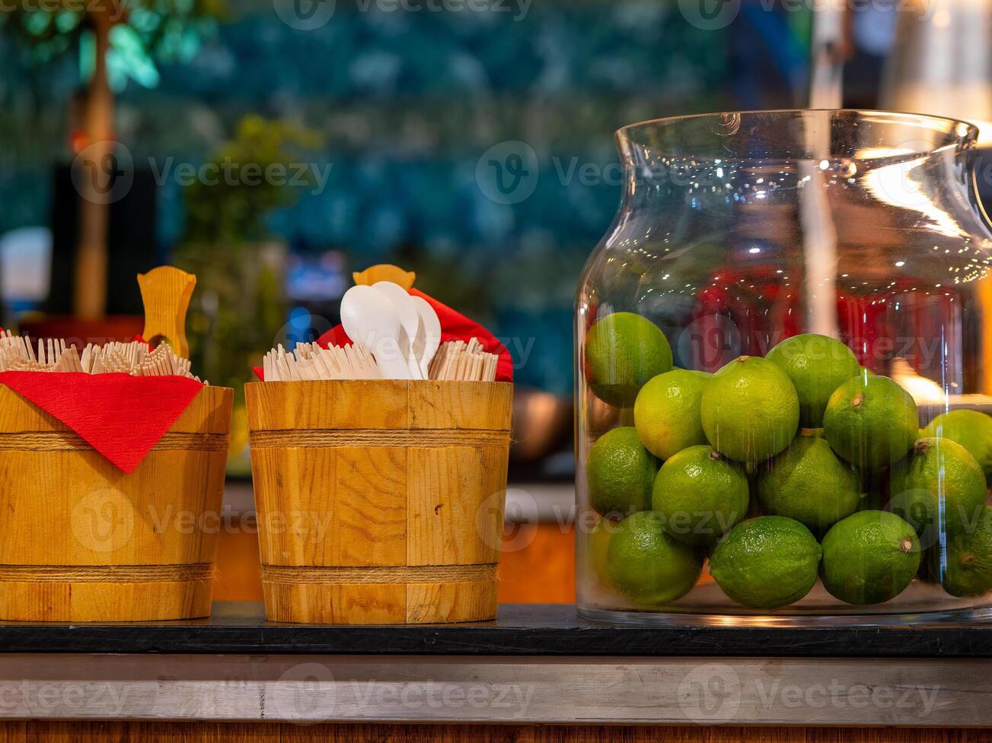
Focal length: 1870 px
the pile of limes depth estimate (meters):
1.014
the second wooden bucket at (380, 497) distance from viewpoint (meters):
1.040
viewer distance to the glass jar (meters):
1.033
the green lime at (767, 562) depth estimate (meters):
0.997
